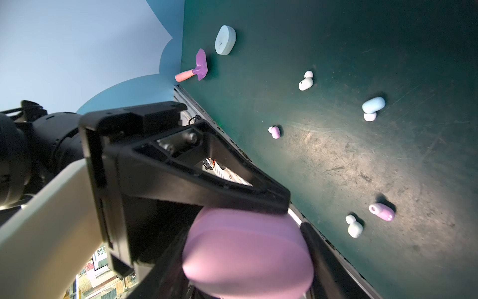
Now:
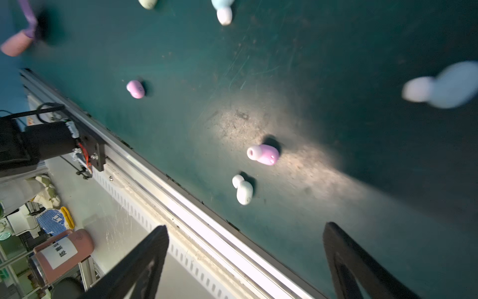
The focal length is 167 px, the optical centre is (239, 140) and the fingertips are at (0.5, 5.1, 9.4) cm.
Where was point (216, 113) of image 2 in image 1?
[341, 168]
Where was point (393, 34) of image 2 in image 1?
out of view
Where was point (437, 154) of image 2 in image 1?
out of view
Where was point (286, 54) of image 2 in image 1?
[418, 153]
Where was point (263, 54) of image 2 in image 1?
[396, 146]
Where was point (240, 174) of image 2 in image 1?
[352, 215]
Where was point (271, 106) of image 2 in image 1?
[395, 181]
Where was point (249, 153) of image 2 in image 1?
[370, 208]
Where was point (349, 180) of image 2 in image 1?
[459, 255]
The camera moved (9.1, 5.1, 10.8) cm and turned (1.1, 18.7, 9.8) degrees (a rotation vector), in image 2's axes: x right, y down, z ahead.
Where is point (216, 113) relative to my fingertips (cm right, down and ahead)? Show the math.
Match in image 1: (341, 168)
Lens distortion: small
With the camera's turn undone = (341, 168) rotated by (-1.1, -18.7, -9.8) degrees = (280, 156)
Disparity in x = 280 - 216 = 64 px
Pixels from centre = 280 - 239 = 41 px
Depth = (focal length · move right - pixels from centre · move ahead) / disparity = (167 · 9.1 - 41 · 10.8) / 64 = (1519.7 - 442.8) / 64 = 1076.9 / 64 = 16.8 cm
Right of the camera ≈ -2.3 cm
Down from the camera ≈ -2.5 cm
From the fingertips = (right, down, depth) - fingertips = (-2.3, -2.5, 16.8) - (0.5, 5.1, 9.4) = (-2.8, -7.6, 7.4) cm
Between the fingers? no
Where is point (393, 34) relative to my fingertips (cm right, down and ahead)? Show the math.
Match in image 1: out of view, so can't triangulate
Depth by eye ≈ 9.6 cm
Right of the camera ≈ 8.9 cm
Down from the camera ≈ -5.7 cm
From the fingertips = (right, down, depth) - fingertips = (8.9, -5.7, 9.6) - (0.5, 5.1, 9.4) = (8.4, -10.8, 0.2) cm
Between the fingers? no
